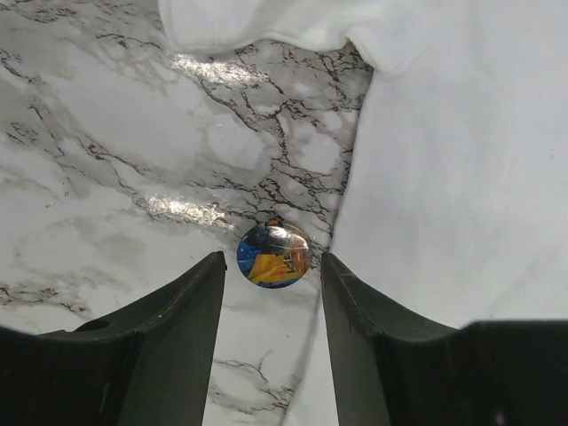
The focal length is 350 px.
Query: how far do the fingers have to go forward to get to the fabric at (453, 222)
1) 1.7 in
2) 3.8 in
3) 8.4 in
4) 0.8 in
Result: 1
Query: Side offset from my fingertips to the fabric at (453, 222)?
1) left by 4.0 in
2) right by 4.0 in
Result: 2
